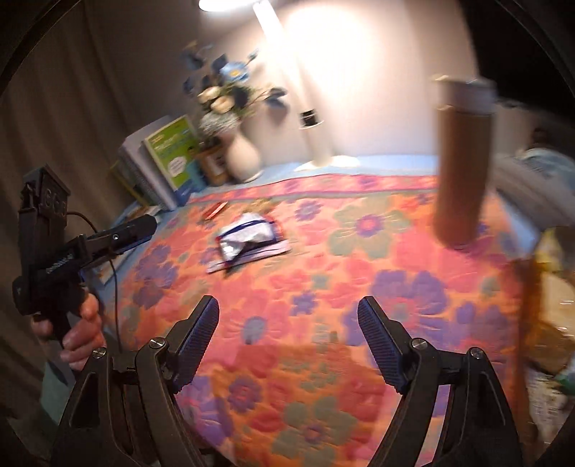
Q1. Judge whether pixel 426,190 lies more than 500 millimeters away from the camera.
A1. no

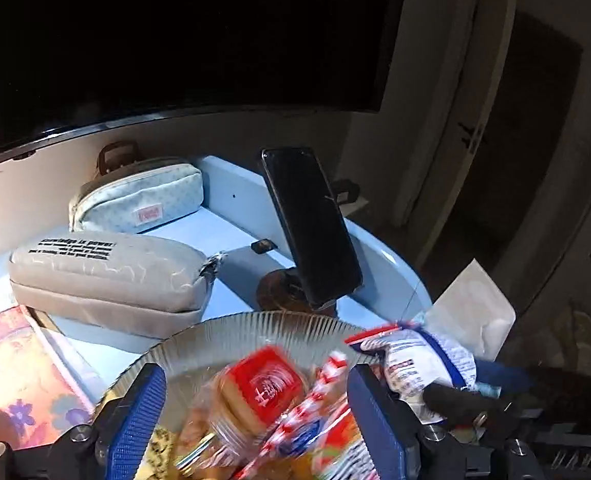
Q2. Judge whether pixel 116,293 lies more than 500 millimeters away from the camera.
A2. no

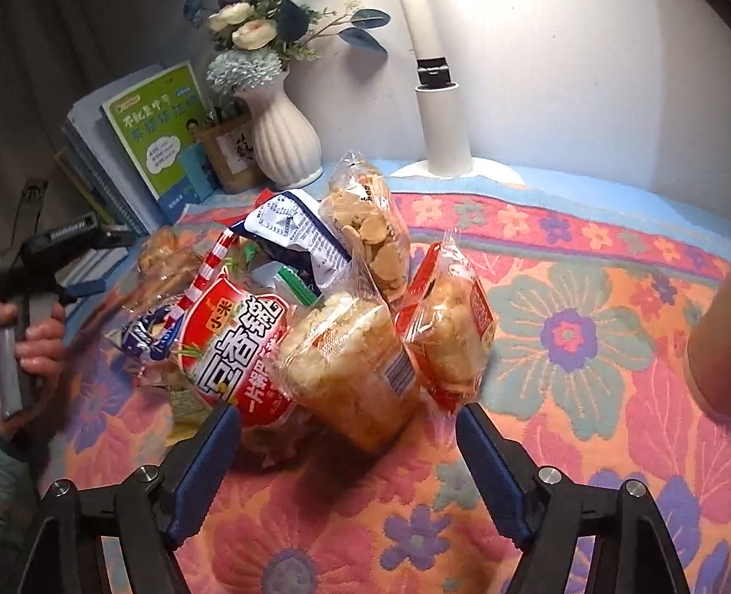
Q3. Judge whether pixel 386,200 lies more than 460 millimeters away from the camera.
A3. no

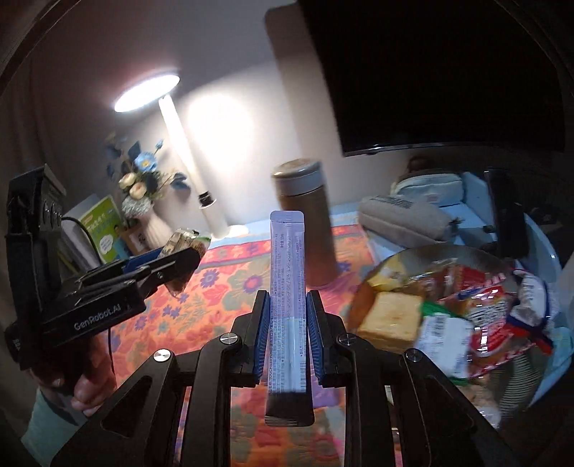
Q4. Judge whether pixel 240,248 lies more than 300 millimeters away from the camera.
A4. yes

